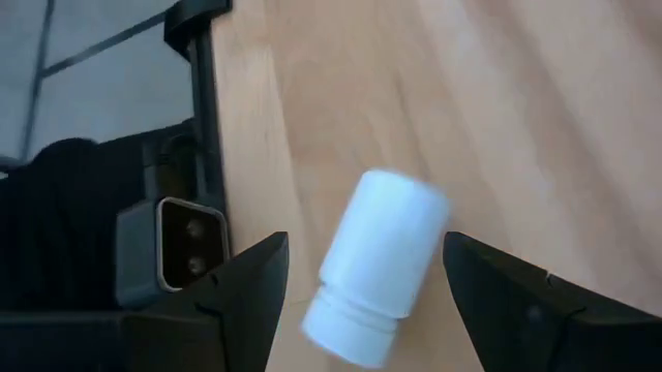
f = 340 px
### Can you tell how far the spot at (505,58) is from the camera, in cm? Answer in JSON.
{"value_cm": 16}

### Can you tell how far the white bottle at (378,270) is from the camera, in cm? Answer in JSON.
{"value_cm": 12}

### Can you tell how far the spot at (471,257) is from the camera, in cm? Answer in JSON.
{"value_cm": 9}

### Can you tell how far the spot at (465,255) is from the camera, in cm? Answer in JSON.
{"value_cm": 9}

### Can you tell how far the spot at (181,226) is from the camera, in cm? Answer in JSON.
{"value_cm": 15}

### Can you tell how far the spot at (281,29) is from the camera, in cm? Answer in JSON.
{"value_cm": 21}

